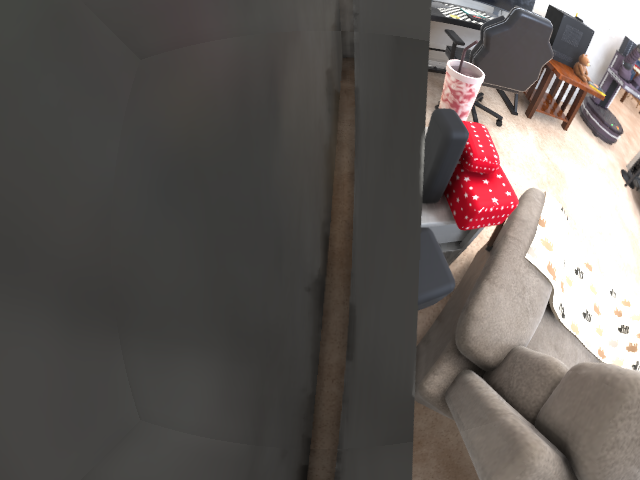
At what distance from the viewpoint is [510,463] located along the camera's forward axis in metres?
0.192

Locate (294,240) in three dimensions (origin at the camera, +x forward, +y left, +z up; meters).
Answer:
(0.538, 0.052, -0.001)

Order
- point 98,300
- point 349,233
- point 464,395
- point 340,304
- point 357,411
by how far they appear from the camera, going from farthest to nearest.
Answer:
1. point 349,233
2. point 340,304
3. point 464,395
4. point 98,300
5. point 357,411

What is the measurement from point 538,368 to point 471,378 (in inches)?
7.29

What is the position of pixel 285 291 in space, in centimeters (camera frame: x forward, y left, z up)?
(47.6, 6.3, -9.4)

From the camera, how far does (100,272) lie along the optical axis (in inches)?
3.79

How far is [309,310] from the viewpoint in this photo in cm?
77.9

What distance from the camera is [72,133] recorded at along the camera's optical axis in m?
0.072

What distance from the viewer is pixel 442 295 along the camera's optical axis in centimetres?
46.5

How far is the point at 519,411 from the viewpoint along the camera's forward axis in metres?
0.341

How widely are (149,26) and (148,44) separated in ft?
0.041

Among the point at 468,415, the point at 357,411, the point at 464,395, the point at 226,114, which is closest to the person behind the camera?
the point at 357,411

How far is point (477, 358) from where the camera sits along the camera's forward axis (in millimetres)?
560

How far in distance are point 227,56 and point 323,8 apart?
95.1 cm

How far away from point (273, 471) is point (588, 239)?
217.8 cm

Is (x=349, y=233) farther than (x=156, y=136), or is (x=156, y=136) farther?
(x=349, y=233)

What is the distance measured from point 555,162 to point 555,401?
83.97 inches

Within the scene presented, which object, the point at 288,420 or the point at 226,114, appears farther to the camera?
the point at 288,420

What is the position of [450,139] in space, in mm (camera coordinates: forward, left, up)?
(431, -243, 187)

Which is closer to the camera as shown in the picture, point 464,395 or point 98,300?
point 98,300

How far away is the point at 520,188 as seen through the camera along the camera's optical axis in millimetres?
1404

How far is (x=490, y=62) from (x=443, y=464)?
2081 millimetres

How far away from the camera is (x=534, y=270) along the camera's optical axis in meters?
0.607
